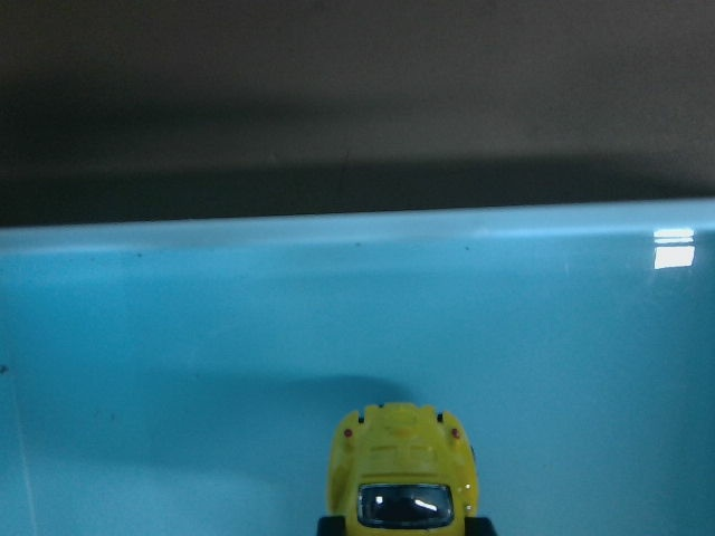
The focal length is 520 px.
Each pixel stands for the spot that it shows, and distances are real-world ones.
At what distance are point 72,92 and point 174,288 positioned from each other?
7.8 cm

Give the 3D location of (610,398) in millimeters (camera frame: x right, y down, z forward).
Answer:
(87, 46, 179)

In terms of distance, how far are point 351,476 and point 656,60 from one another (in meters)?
0.158

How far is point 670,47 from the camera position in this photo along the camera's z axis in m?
0.164

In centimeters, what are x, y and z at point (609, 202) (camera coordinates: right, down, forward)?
(8.3, -2.1, 17.1)

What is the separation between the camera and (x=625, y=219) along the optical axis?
0.560 ft

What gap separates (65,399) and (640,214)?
21.9 centimetres

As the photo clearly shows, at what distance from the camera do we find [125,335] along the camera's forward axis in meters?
0.193

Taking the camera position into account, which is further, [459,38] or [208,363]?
[208,363]

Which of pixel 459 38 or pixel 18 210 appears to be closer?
pixel 459 38

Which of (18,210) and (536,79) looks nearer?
(536,79)

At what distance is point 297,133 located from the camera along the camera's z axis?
0.177 m

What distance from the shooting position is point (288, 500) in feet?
0.641

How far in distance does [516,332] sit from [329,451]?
8.0 centimetres

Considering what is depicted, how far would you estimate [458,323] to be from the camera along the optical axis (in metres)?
0.181

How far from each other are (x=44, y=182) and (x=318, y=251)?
0.104 metres

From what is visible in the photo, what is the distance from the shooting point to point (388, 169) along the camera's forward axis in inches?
6.93

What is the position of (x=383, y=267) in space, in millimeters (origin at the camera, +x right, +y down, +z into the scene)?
(9, 0, 180)

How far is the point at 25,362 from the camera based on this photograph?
0.651 feet

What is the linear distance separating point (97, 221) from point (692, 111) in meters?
0.206

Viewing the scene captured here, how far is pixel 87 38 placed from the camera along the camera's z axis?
0.589ft
